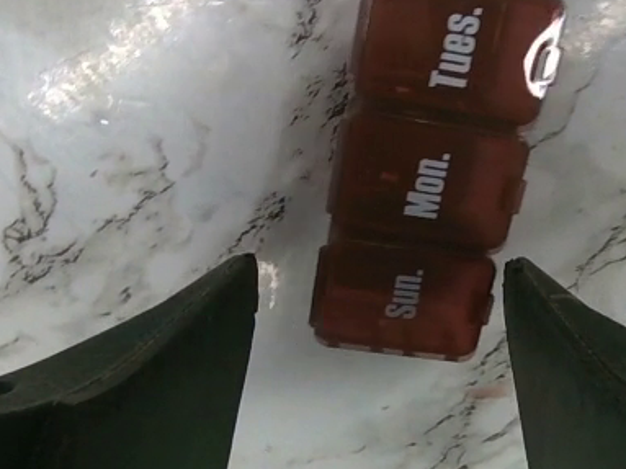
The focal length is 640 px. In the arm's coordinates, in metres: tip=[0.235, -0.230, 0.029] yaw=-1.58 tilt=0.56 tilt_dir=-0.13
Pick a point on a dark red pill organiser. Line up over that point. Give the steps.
Dark red pill organiser: pixel (455, 61)
Where the gripper would land: (379, 273)
Offset right in the picture ≈ 0.016 m
Offset up in the picture ≈ 0.049 m
Picture right, in the arm's axes = (cos(yaw), sin(yaw)) = (cos(-1.58), sin(-1.58)) = (-0.009, -1.000)
Picture up, in the arm's axes = (-sin(yaw), cos(yaw)) = (1.000, -0.009)
Move = offset right · picture right + offset up · picture up = 0.016 · (-0.009, -1.000) + 0.049 · (1.000, -0.009) = (0.049, -0.016) m
Goal = tip + move = (0.235, -0.230) + (0.049, -0.016) = (0.284, -0.246) m
Distance to move = √(0.049² + (-0.016)²) = 0.052 m
Already lined up (within 0.02 m)? 0.052 ≥ 0.02, so no
